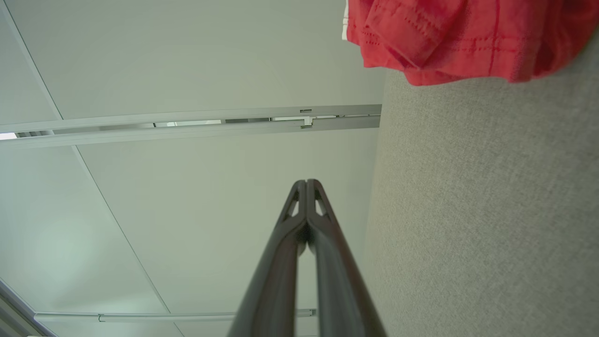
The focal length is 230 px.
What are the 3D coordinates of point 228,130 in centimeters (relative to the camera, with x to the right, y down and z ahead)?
(-19.2, -9.9, 62.8)

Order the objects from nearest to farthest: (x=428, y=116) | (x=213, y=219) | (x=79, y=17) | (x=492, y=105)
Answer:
(x=492, y=105) < (x=428, y=116) < (x=79, y=17) < (x=213, y=219)

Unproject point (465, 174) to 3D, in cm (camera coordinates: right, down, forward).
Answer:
(11.6, 0.5, 15.9)

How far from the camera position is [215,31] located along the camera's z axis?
1.727 feet

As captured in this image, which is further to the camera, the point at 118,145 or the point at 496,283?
the point at 118,145

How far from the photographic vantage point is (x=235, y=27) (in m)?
0.526

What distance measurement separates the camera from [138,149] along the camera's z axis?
64.4 cm

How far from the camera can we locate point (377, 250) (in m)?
0.345

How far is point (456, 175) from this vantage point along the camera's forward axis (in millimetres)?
167

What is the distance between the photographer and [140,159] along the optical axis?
0.658 meters

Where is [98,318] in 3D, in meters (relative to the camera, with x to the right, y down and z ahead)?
(-0.932, 0.709, 1.014)

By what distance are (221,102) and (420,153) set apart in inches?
20.59

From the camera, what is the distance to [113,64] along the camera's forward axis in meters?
0.545

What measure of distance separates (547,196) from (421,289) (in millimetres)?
160

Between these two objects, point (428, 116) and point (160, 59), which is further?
point (160, 59)

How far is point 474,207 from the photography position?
0.153m

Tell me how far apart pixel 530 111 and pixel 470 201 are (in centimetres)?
6.8

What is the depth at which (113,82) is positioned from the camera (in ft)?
1.847

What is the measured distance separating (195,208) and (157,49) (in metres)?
0.460

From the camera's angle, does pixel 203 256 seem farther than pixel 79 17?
Yes

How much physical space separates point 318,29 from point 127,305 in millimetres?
1299

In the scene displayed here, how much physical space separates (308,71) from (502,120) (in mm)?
508

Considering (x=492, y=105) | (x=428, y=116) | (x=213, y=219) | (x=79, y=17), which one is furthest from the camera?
(x=213, y=219)
